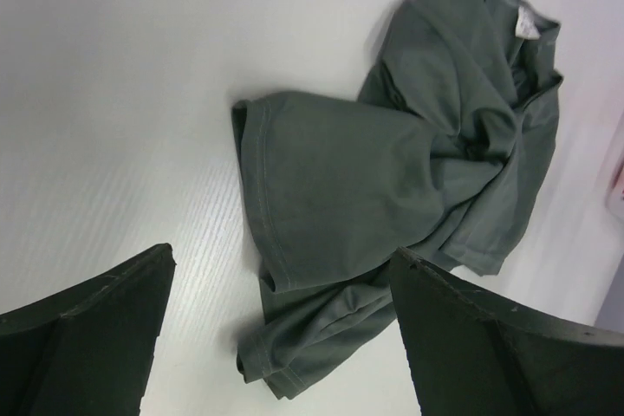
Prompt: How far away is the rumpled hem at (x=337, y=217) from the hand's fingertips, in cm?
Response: 17.4 cm

